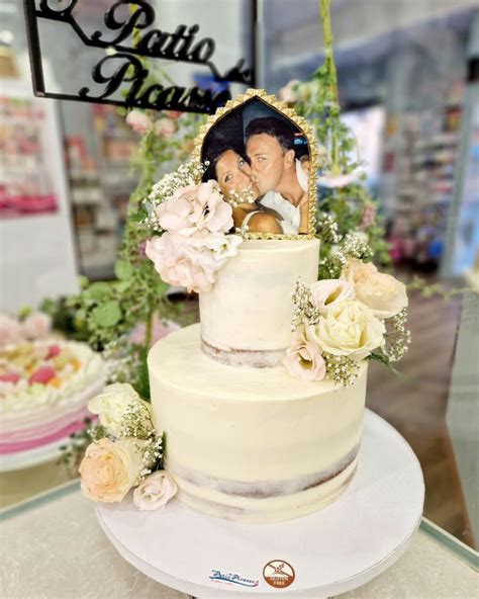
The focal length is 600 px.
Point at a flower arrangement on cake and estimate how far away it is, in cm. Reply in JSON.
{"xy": [124, 451], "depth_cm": 55.8}
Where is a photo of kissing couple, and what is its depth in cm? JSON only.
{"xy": [261, 169], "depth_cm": 56.0}
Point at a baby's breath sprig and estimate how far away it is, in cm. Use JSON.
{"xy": [171, 188], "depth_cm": 55.3}
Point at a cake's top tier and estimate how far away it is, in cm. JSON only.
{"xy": [256, 302], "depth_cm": 54.4}
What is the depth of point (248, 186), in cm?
56.3
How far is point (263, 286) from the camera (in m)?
0.541
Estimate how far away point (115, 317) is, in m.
0.737
